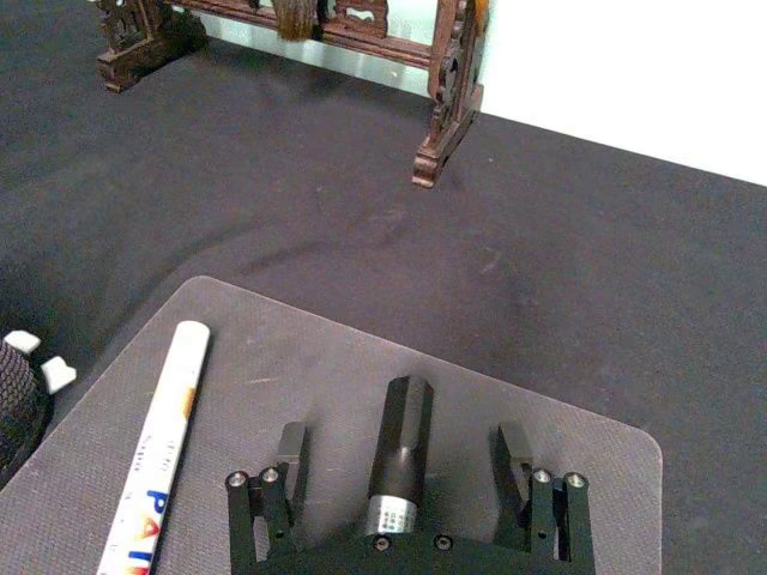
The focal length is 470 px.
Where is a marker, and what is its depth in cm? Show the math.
Location: (155, 468)
Endpoints: (136, 445), (179, 457)
Size in the image = √((179 − 136)² + (457 − 445)²) = 45 px
Real size ≈ 1.6 cm
Distance from the camera = focal length × real size / size in the image = 470 × 1.6 / 45 = 16.7 cm
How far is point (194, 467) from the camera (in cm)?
17.9
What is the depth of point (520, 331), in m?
0.223
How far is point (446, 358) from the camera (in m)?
0.213
